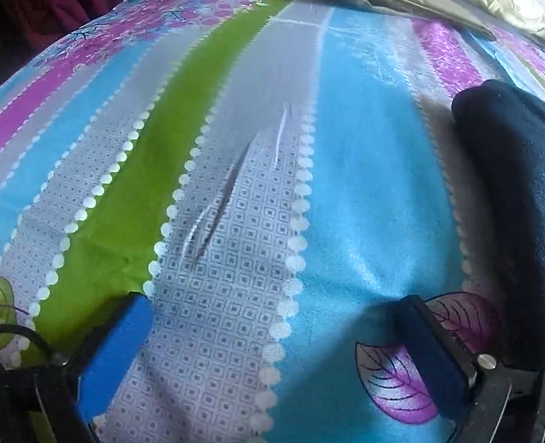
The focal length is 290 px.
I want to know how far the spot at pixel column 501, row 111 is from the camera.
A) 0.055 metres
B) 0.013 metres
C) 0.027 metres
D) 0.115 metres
D
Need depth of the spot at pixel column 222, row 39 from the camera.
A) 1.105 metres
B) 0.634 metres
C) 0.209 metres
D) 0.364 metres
C
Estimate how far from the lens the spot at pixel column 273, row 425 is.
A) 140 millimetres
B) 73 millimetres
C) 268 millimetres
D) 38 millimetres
B
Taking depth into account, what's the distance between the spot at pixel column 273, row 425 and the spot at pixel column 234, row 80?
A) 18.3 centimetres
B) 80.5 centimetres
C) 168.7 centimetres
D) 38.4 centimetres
A
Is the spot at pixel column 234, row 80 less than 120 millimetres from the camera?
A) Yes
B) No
B
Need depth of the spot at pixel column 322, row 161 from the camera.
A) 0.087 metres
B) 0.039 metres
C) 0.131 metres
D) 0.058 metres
C
